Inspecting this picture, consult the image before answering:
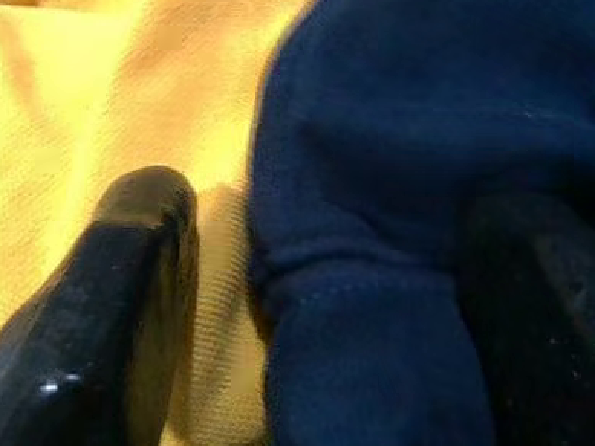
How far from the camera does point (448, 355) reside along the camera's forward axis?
0.090 m

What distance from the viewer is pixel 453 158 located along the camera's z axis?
0.095 m

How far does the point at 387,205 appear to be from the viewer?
0.099m

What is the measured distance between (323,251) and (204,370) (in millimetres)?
26

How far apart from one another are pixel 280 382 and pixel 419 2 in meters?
0.065

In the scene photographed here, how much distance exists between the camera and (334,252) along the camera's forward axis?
9.8 centimetres

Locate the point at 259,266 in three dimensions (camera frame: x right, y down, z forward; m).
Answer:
(-0.006, 0.007, 0.101)

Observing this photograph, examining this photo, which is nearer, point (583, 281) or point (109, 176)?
point (583, 281)

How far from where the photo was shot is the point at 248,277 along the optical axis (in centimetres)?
10.3

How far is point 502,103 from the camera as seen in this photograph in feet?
0.323

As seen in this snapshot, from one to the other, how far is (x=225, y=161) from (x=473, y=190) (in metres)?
0.043

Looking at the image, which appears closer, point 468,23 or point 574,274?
point 574,274

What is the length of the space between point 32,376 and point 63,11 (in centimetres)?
8.4

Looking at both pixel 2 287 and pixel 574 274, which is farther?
pixel 2 287

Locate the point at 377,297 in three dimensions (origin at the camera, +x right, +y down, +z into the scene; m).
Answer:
(0.012, 0.011, 0.095)

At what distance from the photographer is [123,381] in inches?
2.48

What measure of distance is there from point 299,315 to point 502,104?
46 millimetres

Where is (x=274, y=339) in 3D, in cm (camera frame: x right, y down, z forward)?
(-0.4, 1.7, 9.5)

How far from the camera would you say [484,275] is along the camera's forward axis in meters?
0.089

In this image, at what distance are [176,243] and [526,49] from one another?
2.55 inches

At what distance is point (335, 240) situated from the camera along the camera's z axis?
0.099 meters
